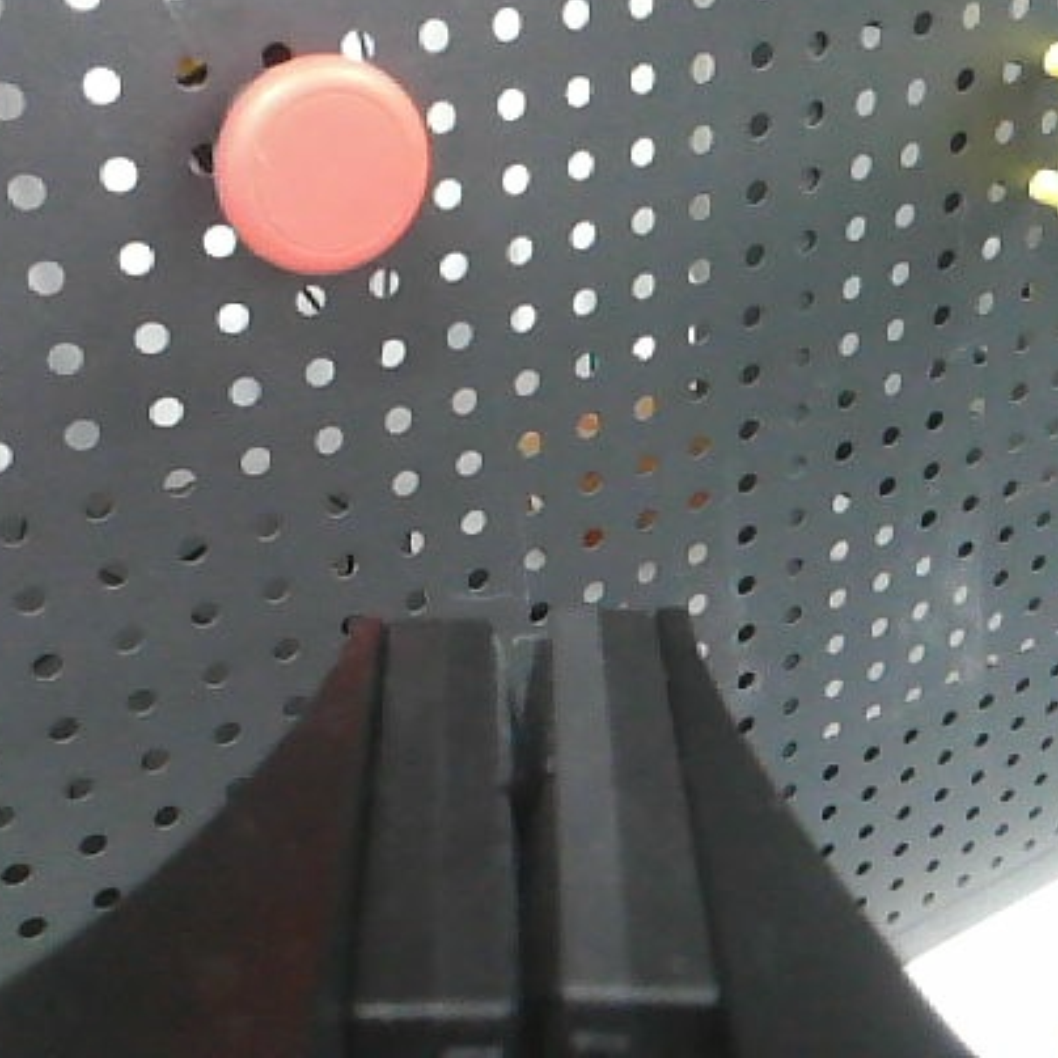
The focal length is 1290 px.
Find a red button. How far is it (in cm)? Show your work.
Position in the image: (323, 147)
Edge pixels: (322, 56), (322, 273)
Apparent size = 273 - 56 = 217 px
Real size ≈ 3.7 cm
Distance = focal length × real size / apparent size = 1290 × 3.7 / 217 = 22.0 cm
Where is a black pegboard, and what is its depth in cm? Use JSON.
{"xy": [1004, 493], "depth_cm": 38.9}
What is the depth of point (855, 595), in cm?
37.0
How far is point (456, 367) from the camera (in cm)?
27.7
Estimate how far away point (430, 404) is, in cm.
27.8
